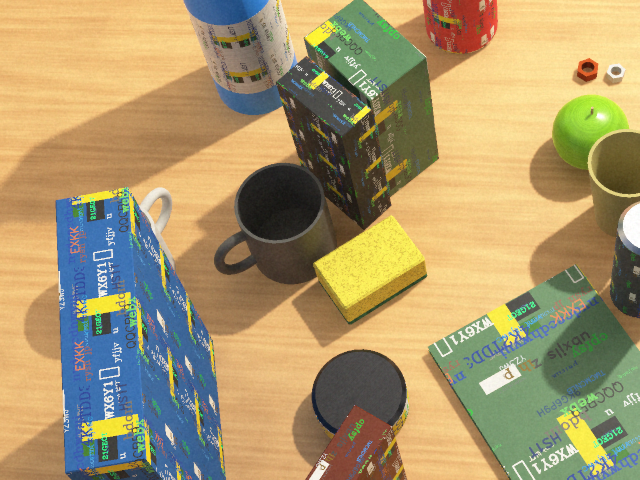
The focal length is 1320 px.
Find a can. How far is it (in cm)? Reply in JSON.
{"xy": [361, 388], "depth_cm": 116.9}
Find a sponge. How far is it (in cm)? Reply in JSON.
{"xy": [370, 269], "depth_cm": 121.6}
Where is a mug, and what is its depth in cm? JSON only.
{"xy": [280, 216], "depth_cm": 129.5}
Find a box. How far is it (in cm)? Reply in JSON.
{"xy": [336, 141], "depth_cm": 114.6}
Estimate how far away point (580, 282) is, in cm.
121.2
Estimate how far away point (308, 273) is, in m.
1.250
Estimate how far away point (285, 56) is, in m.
1.308
